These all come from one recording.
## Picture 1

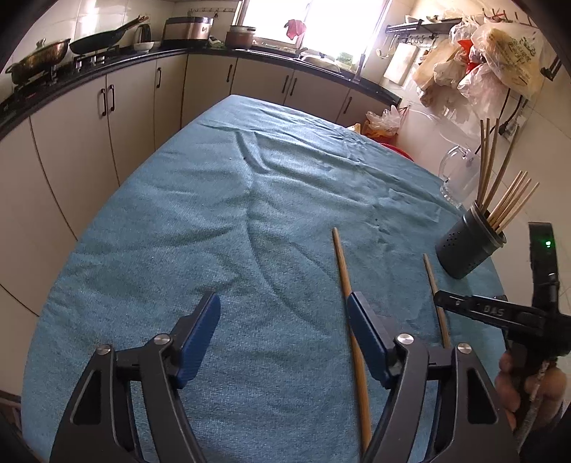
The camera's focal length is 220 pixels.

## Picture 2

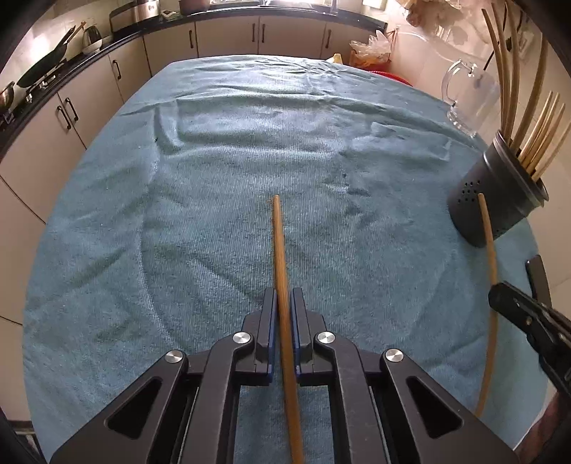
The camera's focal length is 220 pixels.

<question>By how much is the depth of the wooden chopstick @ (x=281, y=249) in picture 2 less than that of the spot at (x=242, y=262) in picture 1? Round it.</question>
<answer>0.04 m</answer>
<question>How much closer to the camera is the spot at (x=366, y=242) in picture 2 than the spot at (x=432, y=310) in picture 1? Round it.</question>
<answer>0.05 m</answer>
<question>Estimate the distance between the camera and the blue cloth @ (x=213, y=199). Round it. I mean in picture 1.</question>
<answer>0.21 m</answer>
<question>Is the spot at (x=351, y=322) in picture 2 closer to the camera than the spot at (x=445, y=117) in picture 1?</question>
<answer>Yes</answer>
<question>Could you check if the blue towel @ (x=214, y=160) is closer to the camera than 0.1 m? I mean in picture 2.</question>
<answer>No</answer>
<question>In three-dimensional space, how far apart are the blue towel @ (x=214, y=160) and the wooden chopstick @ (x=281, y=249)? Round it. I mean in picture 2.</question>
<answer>0.10 m</answer>
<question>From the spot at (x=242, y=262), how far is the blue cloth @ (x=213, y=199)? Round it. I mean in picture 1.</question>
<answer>0.08 m</answer>
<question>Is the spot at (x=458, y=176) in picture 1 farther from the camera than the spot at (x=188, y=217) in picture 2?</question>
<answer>Yes</answer>
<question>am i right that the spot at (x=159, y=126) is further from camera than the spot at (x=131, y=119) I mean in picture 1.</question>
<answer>Yes</answer>
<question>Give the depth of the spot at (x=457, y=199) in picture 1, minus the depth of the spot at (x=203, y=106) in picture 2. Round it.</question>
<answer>0.23 m</answer>
